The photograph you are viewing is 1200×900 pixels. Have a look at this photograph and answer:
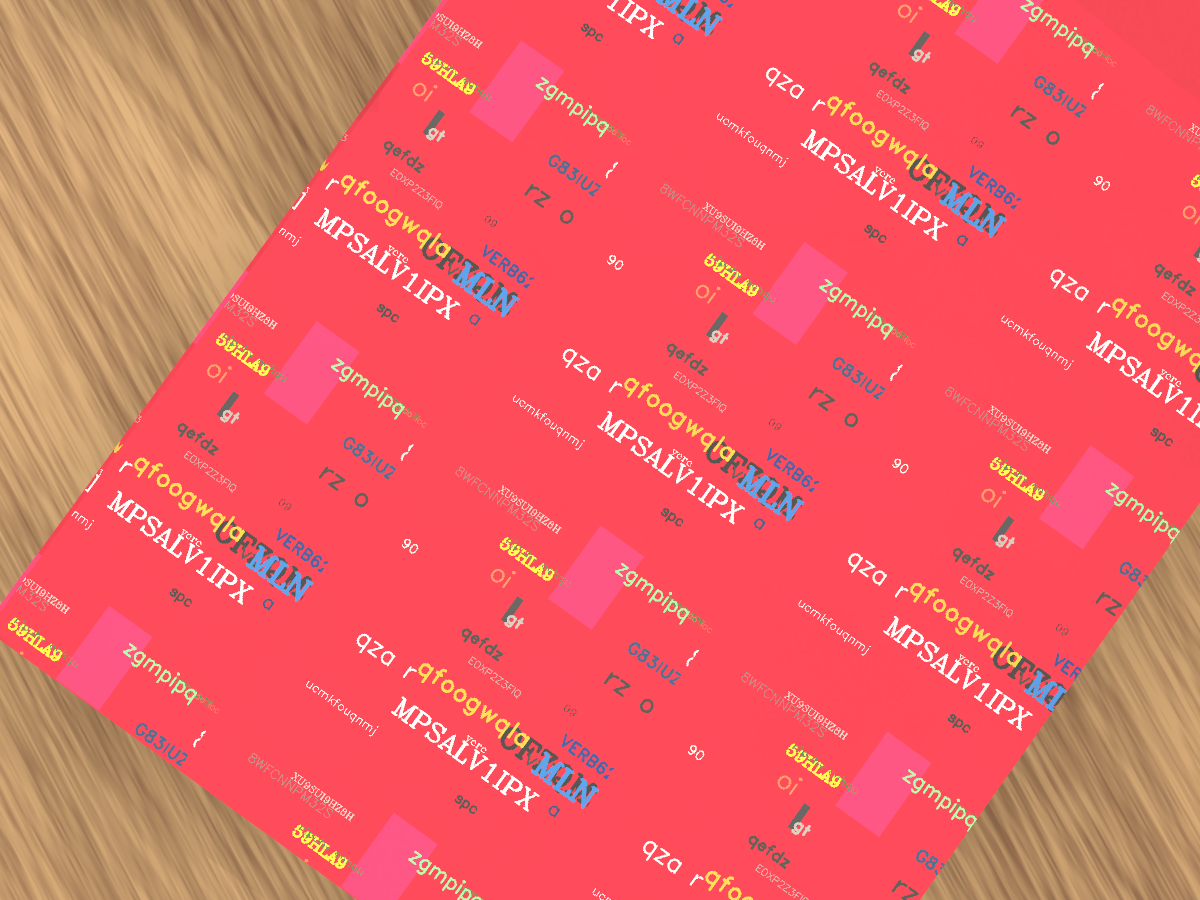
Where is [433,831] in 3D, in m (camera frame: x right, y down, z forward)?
(-0.030, 0.068, 0.457)

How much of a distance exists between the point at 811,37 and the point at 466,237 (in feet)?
0.239

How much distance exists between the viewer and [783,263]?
0.463 meters

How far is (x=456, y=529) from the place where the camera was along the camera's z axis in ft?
1.511

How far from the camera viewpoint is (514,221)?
0.464 m

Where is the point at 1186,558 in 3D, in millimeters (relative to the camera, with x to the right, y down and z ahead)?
(110, 20, 481)

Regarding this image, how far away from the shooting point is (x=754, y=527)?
18.13 inches

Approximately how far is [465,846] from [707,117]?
13.9cm

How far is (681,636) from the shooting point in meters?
0.459

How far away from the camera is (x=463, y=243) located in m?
0.464

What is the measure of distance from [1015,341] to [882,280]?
26 millimetres

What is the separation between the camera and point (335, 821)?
0.457 meters

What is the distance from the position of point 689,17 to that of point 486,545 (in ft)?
0.338

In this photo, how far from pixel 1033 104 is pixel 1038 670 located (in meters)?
0.103

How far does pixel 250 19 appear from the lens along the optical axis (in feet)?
1.600

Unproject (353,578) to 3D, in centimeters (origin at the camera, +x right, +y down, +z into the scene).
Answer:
(-4.4, 2.3, 46.0)

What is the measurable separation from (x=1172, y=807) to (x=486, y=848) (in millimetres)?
129

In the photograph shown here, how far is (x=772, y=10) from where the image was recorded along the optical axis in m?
0.466
